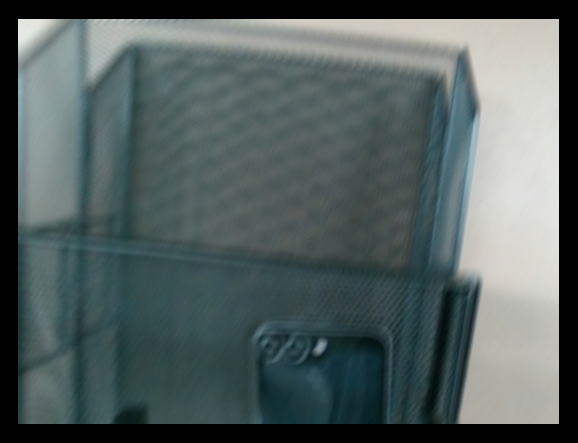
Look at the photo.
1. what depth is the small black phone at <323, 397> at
Approximately 23.9 centimetres.
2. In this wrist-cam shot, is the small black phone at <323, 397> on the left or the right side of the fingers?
Right.
